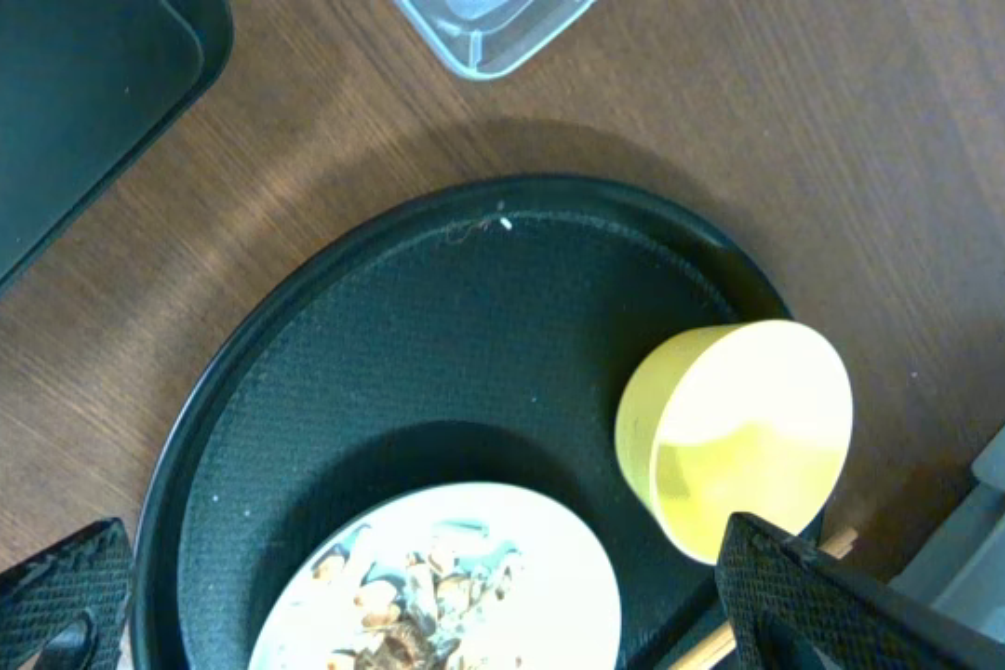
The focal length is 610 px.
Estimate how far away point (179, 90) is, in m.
0.22
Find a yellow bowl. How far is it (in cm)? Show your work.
Position in the image: (734, 417)
Opposite edges: (623, 475), (849, 393)
Span in the image = sqrt((849 - 623)^2 + (475 - 393)^2) = 240 px
Real span: about 11.7 cm
Distance from the camera = focal length * real span / span in the image = 610 * 11.7 / 240 = 29.7 cm
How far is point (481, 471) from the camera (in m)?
0.29
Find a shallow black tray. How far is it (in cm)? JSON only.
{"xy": [10, 99], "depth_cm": 20.8}
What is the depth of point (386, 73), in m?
0.25
